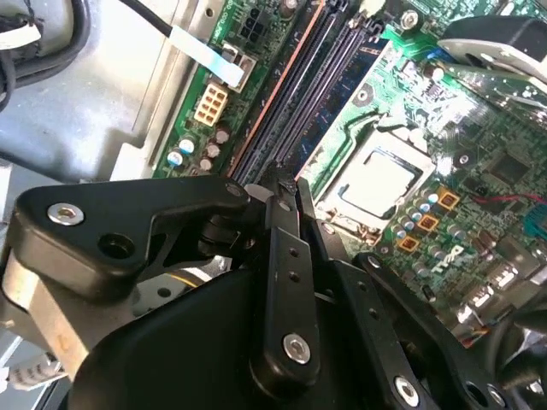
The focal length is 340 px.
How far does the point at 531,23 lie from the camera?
0.104 metres

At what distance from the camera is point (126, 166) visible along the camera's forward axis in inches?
7.73

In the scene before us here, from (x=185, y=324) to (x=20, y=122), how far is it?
0.636 ft

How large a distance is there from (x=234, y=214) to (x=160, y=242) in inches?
0.97

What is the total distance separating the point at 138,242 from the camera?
0.072 meters

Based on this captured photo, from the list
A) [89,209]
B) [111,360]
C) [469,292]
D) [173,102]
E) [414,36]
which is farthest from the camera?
[469,292]

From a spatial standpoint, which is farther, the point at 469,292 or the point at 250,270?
the point at 469,292

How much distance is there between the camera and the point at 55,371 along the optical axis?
0.127m

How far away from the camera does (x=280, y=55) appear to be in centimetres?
15.8

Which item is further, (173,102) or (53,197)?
(173,102)

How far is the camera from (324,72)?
16.5 centimetres

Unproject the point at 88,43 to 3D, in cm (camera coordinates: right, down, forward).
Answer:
(-9.6, -8.4, 17.4)

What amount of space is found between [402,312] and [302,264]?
35mm

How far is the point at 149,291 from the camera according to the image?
0.821 feet

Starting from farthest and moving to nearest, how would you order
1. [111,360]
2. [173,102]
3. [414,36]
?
[173,102]
[414,36]
[111,360]

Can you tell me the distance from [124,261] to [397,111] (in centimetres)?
16.2

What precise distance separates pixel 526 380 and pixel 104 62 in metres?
0.277

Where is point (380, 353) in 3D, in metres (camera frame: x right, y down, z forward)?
(0.023, 0.031, 0.071)

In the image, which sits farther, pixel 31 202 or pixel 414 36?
pixel 414 36

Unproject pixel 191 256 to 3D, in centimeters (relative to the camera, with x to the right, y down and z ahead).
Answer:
(-2.5, 1.6, 10.4)

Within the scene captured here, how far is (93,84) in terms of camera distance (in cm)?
18.4

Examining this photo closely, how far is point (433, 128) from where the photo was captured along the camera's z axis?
187 millimetres

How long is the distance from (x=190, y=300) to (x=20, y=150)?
0.193 metres
